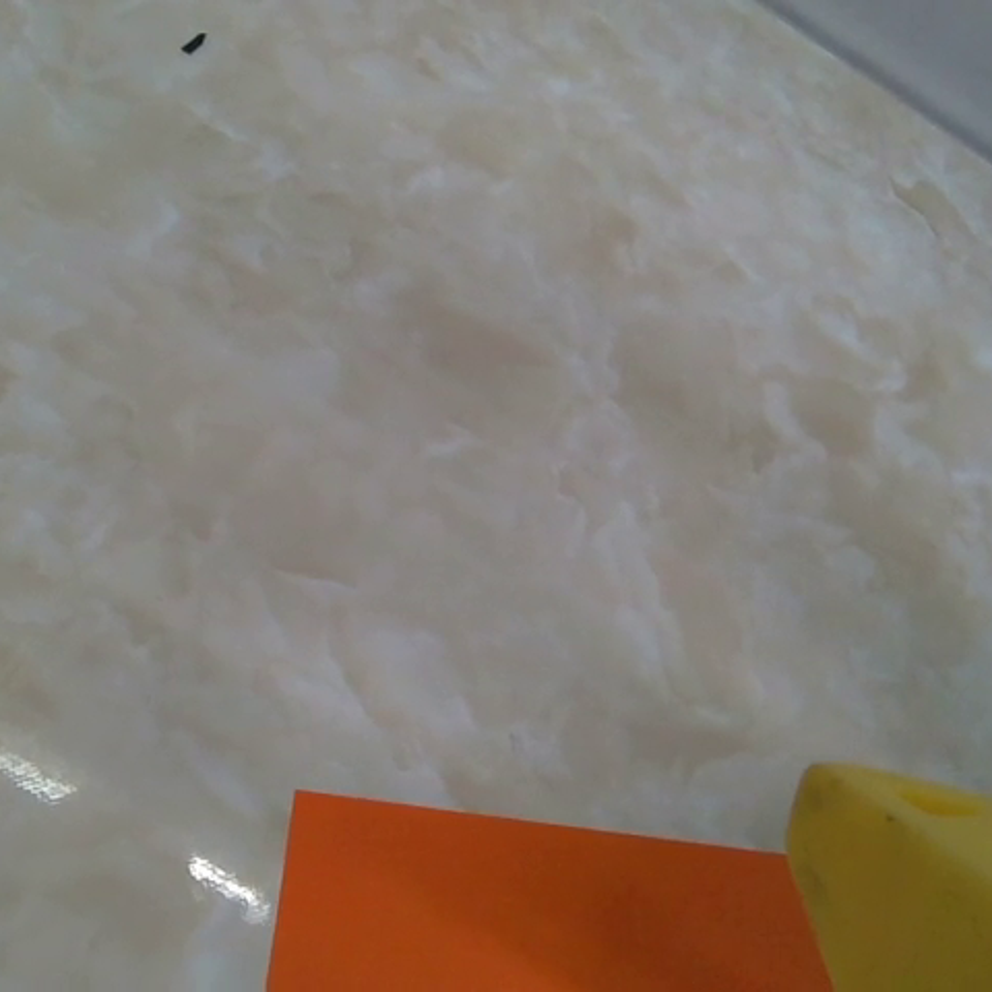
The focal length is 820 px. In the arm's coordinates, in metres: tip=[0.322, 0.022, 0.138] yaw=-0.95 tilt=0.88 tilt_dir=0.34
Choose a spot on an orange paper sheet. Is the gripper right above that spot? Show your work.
Orange paper sheet: at (401, 897)
Going straight down, the gripper lands at: (224, 812)
Offset right in the picture ≈ 0.047 m
Offset up in the picture ≈ -0.020 m
Picture right, in the arm's axes = (cos(yaw), sin(yaw)) = (cos(-0.95), sin(-0.95)) = (0.582, -0.813)
Picture up, in the arm's axes = (-sin(yaw), cos(yaw)) = (0.813, 0.582)
Move = offset right × picture right + offset up × picture up = 0.047 × (0.582, -0.813) + (-0.020) × (0.813, 0.582) = (0.011, -0.050) m
Target = tip + move = (0.322, 0.022) + (0.011, -0.050) = (0.333, -0.028) m
Distance to move = √(0.011² + (-0.050)²) = 0.051 m
Lined up (within 0.02 m)? 0.051 ≥ 0.02, so no
